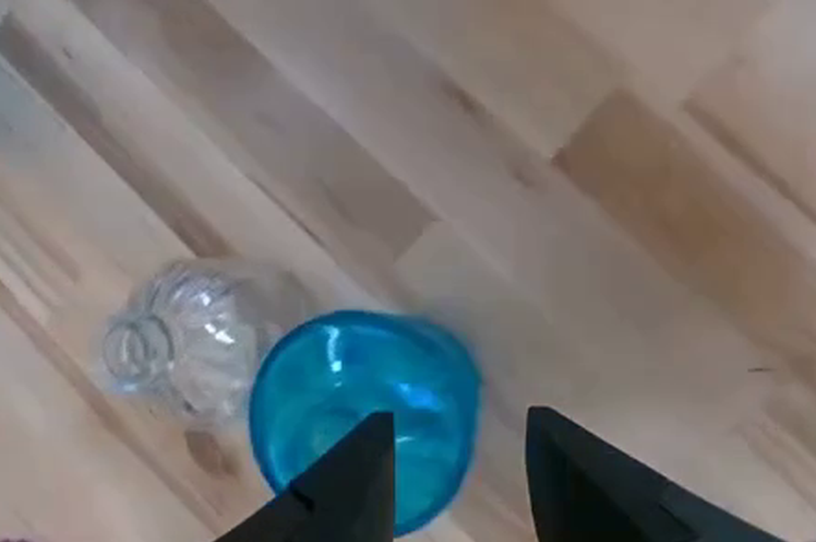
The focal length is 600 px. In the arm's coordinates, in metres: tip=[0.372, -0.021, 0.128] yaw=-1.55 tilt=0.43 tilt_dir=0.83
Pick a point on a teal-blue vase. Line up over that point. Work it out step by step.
Teal-blue vase: at (434, 413)
Spot straight below the gripper: (541, 357)
Offset right in the picture ≈ -0.022 m
Offset up in the picture ≈ -0.009 m
Picture right, in the arm's axes = (cos(yaw), sin(yaw)) = (cos(-1.55), sin(-1.55)) = (0.021, -1.000)
Picture up, in the arm's axes = (-sin(yaw), cos(yaw)) = (1.000, 0.021)
Move = offset right × picture right + offset up × picture up = -0.022 × (0.021, -1.000) + (-0.009) × (1.000, 0.021) = (-0.009, 0.022) m
Target = tip + move = (0.372, -0.021) + (-0.009, 0.022) = (0.363, 0.001) m
Length of the move = √((-0.009)² + 0.022²) = 0.024 m
Lined up before moving (within 0.02 m)? 0.024 ≥ 0.02, so no
